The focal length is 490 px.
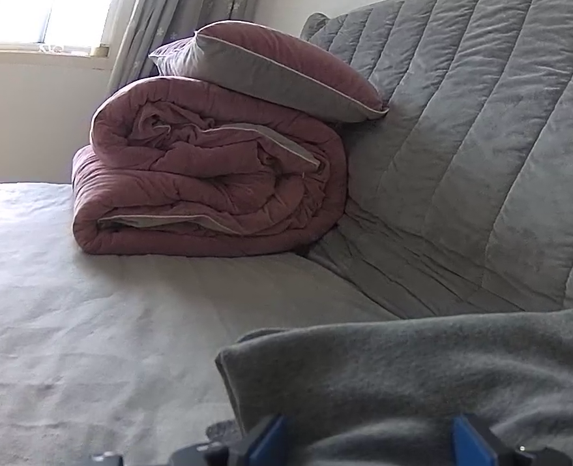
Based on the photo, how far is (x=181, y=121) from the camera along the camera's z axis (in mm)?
872

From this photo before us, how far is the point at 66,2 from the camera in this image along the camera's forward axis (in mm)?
2239

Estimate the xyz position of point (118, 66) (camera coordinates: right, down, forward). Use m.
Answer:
(-0.819, -0.810, 2.153)

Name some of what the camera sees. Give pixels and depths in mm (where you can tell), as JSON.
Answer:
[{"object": "soft grey fleece garment", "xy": [440, 375]}, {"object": "pale wrinkled bed sheet", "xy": [16, 349], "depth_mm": 449}, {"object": "rolled maroon quilt", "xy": [205, 186], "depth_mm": 887}]

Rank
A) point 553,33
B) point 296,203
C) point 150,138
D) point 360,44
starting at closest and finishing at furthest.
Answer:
point 553,33 → point 150,138 → point 296,203 → point 360,44

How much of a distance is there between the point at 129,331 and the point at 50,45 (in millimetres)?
2307

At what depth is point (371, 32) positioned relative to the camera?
3.893ft

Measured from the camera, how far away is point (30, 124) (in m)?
2.173

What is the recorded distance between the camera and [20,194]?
118.5cm

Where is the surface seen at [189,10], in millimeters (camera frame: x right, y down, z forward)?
(-519, -1129, 2257)

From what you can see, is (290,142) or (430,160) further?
(290,142)

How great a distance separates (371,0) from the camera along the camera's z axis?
1.356 m

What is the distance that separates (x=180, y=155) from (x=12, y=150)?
1.791m

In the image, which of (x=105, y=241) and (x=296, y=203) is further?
(x=296, y=203)

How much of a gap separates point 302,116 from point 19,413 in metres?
0.750

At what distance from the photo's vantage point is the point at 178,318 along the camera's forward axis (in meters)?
0.592

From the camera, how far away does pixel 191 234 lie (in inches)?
34.73

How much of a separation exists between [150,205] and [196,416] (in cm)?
51.4
